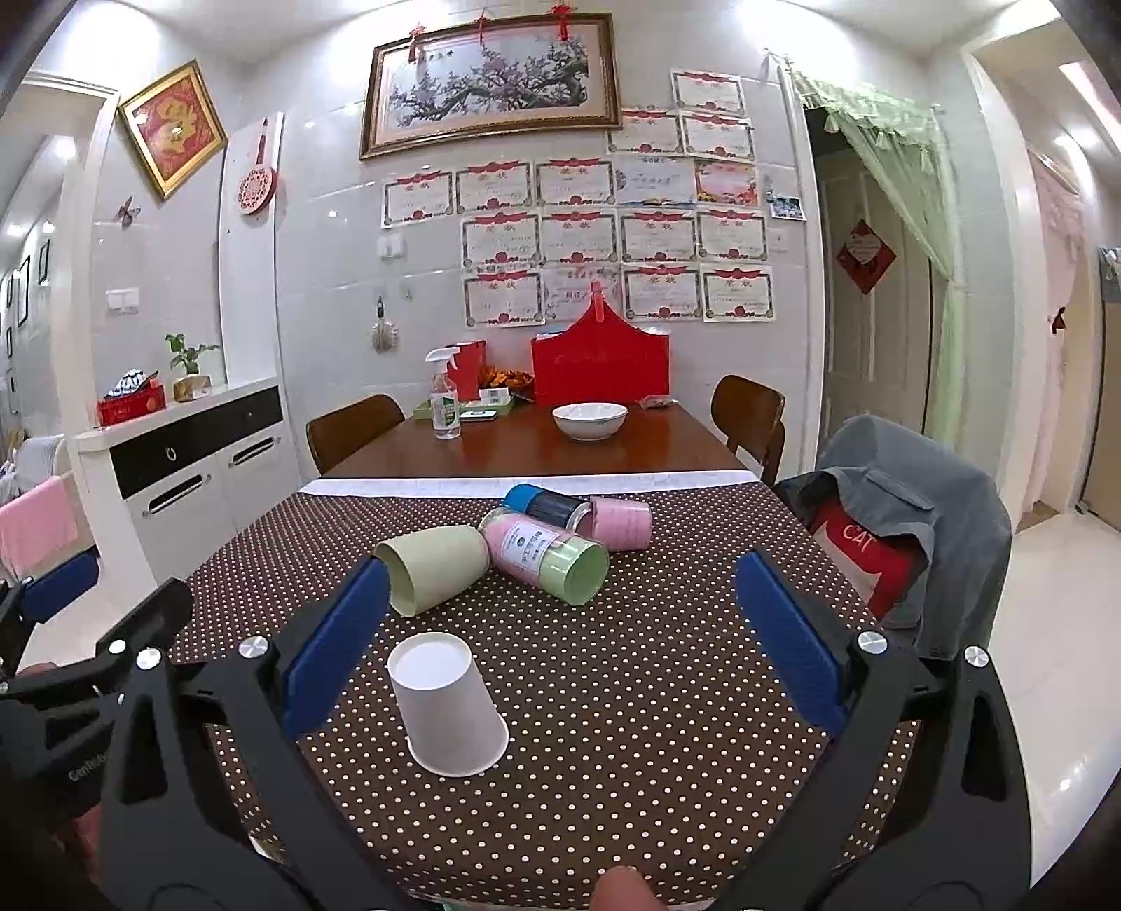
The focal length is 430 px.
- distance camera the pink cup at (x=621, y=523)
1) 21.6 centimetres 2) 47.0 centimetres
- 2) 47.0 centimetres
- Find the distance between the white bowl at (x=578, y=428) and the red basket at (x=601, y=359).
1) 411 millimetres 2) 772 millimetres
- 1) 411 millimetres
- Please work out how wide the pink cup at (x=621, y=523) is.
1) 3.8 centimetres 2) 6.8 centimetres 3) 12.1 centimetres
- 2) 6.8 centimetres
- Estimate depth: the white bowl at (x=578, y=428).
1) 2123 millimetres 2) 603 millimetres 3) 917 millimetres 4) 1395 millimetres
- 3) 917 millimetres
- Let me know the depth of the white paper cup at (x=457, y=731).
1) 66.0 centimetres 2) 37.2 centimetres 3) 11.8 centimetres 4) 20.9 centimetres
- 4) 20.9 centimetres
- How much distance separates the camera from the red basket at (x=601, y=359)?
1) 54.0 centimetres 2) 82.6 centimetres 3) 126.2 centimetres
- 3) 126.2 centimetres
